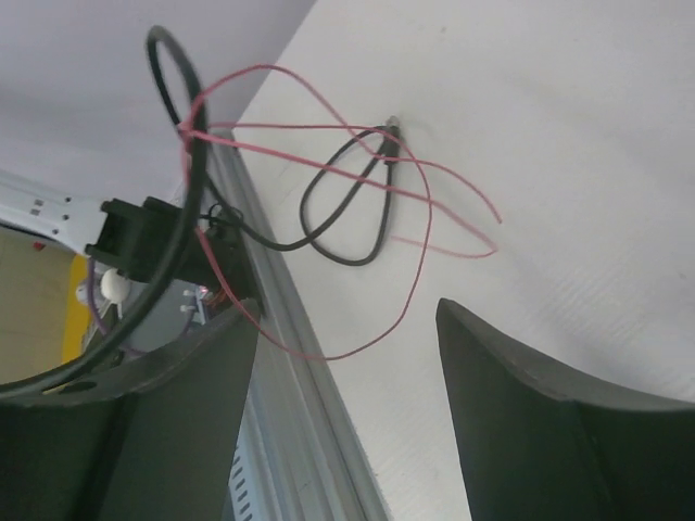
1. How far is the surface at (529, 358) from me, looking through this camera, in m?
About 0.093m.
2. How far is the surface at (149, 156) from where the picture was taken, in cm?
About 72.0cm.
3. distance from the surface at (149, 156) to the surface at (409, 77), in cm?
About 51.0cm.
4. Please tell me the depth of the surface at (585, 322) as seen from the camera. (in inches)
About 9.2in.
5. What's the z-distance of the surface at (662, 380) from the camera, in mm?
About 202mm.
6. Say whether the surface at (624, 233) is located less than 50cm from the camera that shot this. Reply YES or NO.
YES.
